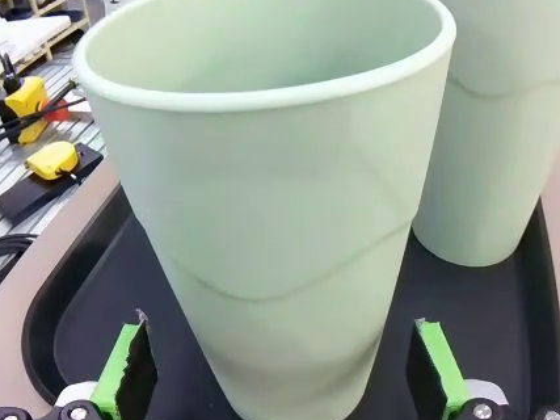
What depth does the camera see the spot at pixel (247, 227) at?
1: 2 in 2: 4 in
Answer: 2
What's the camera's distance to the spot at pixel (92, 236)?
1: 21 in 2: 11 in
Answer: 2
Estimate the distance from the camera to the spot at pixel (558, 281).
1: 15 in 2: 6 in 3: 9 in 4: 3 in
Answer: 3
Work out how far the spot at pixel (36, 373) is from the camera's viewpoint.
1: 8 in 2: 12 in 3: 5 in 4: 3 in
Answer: 1
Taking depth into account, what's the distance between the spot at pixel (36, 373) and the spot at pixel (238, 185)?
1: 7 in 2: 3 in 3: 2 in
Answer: 1
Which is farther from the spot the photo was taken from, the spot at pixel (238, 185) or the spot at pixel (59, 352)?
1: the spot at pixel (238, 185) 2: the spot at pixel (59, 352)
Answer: 2
